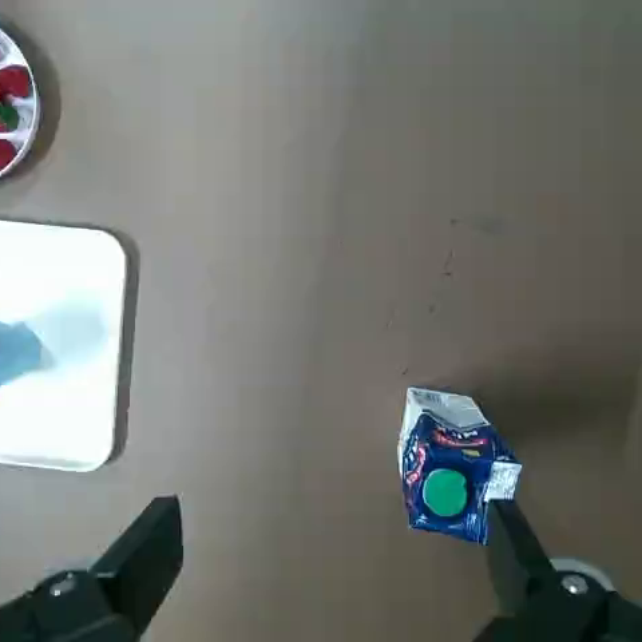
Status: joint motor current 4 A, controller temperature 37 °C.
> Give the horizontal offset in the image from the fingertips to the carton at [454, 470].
Right by 7.2 cm.
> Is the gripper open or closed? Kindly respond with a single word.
Open
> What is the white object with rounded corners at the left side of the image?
It appears to be a white tray.
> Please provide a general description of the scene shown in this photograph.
The photograph shows a plain brownish surface viewed from above, with two black gripper fingers at the lower edge. A small, mostly blue package with a green circle lies near the right finger. At the left edge are part of a white tray holding a blue object and part of a round white item with red and green details.
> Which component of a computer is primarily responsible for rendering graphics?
The graphics processing unit (GPU)
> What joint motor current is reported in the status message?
The reported joint motor current is 4 A.
